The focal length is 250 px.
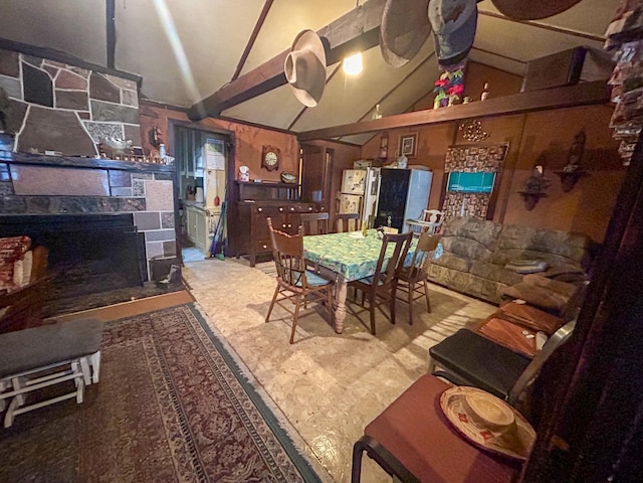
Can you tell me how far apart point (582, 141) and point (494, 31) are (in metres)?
1.78

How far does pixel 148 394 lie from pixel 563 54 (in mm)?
3892

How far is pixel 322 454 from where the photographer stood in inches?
50.6

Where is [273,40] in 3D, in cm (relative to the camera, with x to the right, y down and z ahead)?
(-52, -219, 278)

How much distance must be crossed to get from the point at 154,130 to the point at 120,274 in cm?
193

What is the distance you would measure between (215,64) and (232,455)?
367 cm

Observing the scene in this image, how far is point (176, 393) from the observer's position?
5.12 feet

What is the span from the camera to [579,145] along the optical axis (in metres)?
3.28

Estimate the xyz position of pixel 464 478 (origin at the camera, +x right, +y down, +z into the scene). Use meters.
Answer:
(0.41, 0.67, 0.72)

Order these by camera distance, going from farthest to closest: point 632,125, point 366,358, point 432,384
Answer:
point 366,358 > point 432,384 > point 632,125

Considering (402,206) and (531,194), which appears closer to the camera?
(531,194)

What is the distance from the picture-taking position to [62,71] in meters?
2.55

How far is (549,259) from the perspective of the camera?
3.17 m

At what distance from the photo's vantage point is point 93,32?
7.79ft

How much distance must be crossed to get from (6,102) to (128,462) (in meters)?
3.19

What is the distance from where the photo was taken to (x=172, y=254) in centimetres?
331

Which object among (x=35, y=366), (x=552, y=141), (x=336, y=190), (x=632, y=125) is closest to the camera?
(x=632, y=125)

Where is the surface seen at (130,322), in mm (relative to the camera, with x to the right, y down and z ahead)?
(-1715, 725, 2277)

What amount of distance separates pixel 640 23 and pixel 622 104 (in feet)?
0.89

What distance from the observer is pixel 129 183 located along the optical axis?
288 cm

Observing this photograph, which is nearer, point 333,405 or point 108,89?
point 333,405

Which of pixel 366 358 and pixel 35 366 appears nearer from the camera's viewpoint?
pixel 35 366

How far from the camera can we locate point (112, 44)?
8.23 feet
